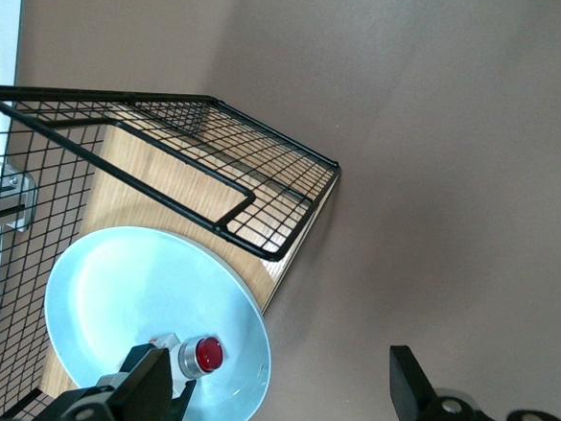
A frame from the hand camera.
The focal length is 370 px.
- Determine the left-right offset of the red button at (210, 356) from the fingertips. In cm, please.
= left 5.8
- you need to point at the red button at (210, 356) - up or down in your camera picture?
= down
